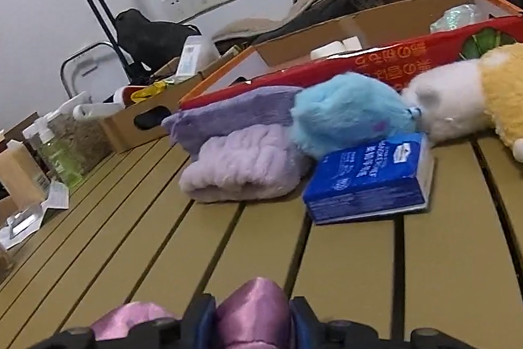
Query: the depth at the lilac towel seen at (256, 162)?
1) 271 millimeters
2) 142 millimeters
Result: 1)
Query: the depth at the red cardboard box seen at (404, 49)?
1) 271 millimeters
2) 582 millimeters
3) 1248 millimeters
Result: 1)
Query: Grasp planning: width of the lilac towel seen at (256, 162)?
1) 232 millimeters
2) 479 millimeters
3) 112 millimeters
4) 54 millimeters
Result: 4)
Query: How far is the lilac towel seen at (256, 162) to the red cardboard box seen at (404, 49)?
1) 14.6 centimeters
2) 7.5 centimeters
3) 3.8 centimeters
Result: 1)
